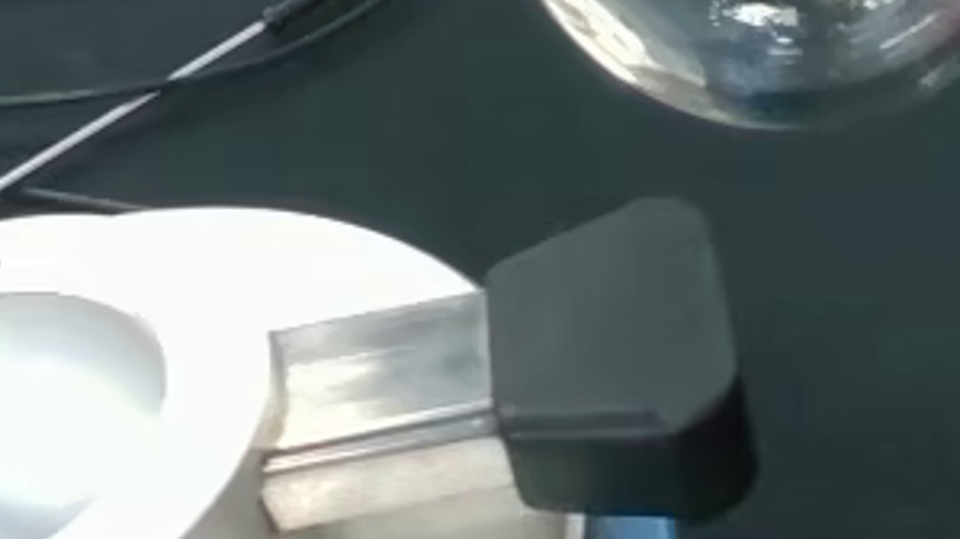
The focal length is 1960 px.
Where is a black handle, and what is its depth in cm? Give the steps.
Location: (614, 354)
Endpoints: (495, 392), (735, 348)
Span in pixels = sqrt((735 - 495)^2 + (392 - 348)^2) = 244 px
Actual span: about 3.0 cm
Distance from the camera = focal length * actual span / span in pixels = 1960 * 3.0 / 244 = 24.1 cm
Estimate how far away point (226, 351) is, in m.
0.247
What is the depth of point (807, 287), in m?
0.414
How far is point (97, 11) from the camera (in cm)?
50.9
